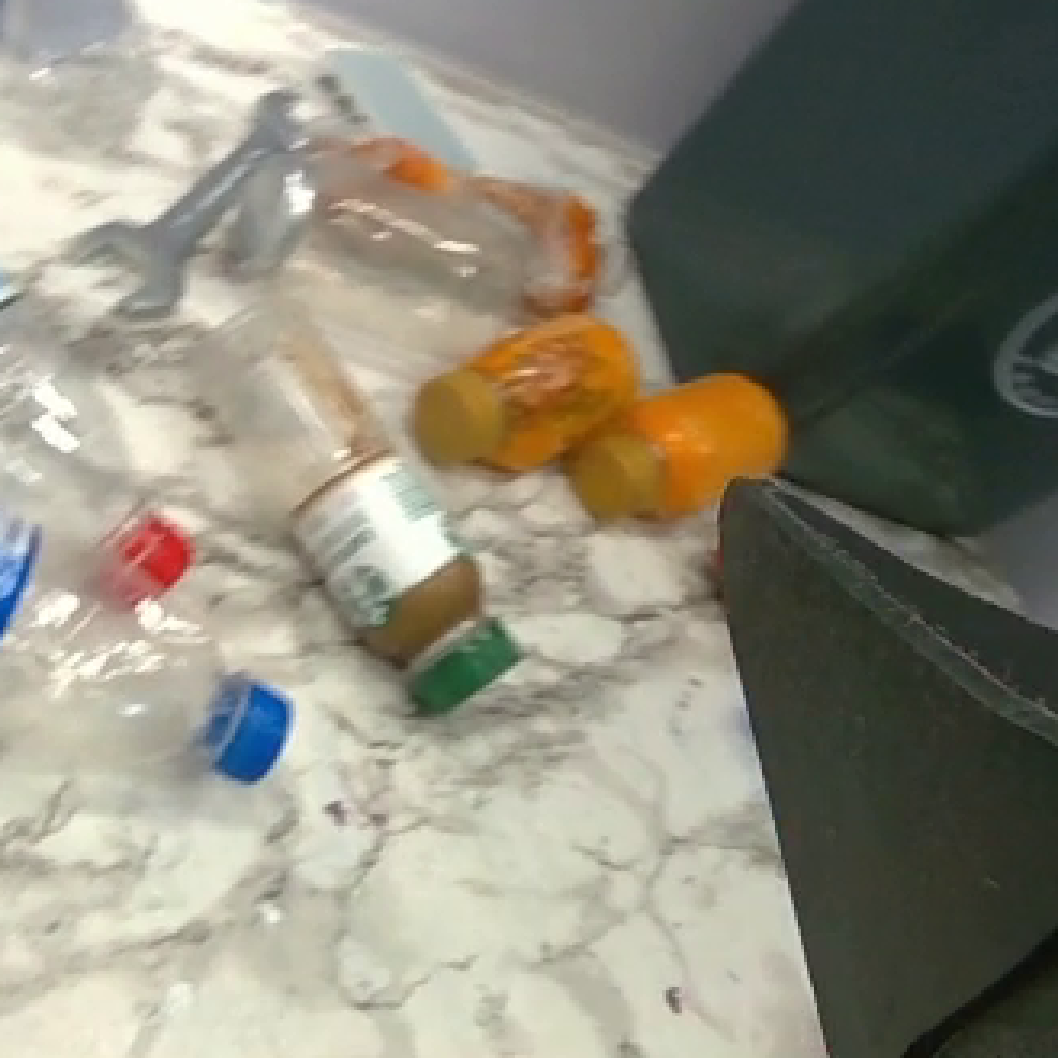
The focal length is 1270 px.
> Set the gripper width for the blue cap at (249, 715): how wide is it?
24 mm.
